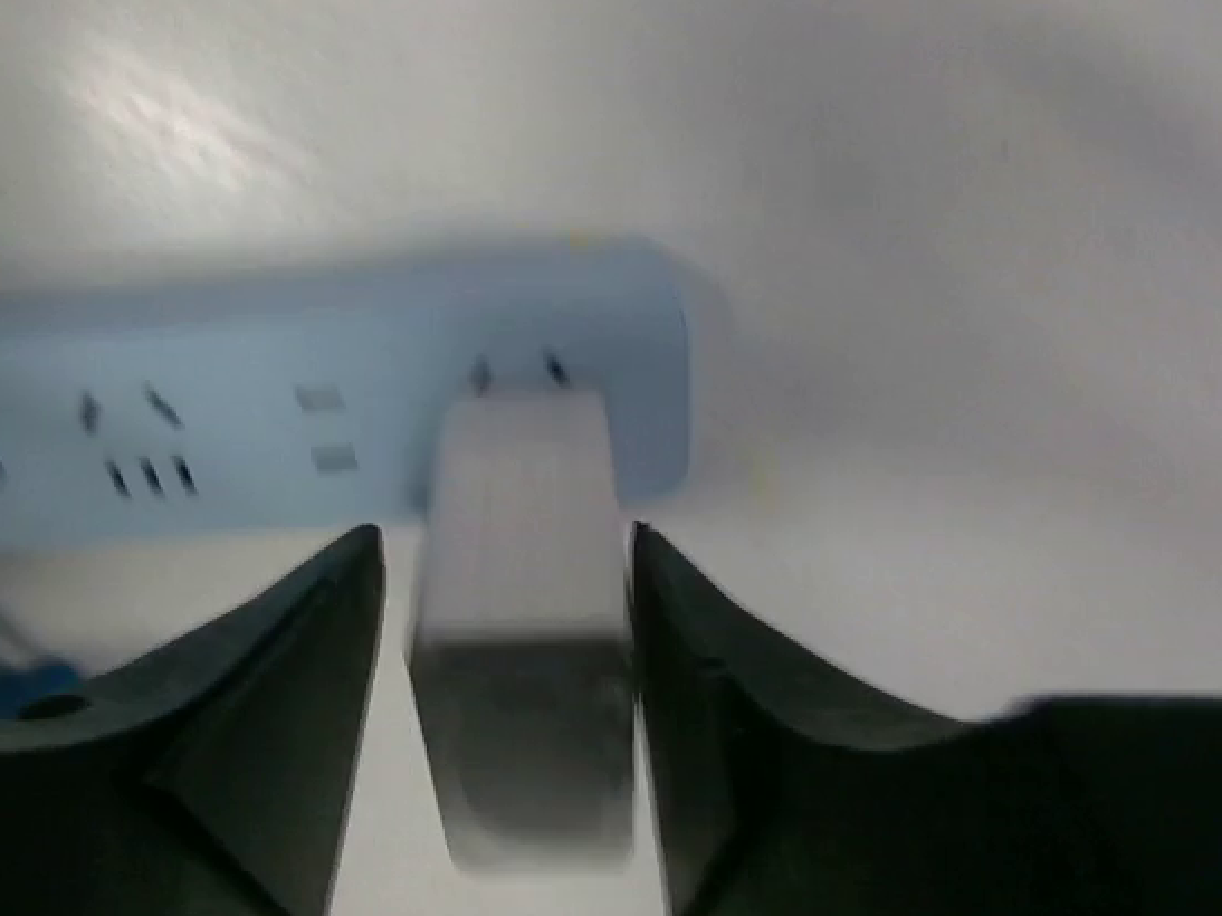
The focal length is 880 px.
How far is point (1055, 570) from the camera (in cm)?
21.2
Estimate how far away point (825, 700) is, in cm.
7.8
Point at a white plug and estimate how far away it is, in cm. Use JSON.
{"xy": [517, 577], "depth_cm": 10.8}
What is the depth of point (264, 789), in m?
0.084
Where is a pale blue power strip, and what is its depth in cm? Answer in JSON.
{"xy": [251, 407], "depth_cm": 15.3}
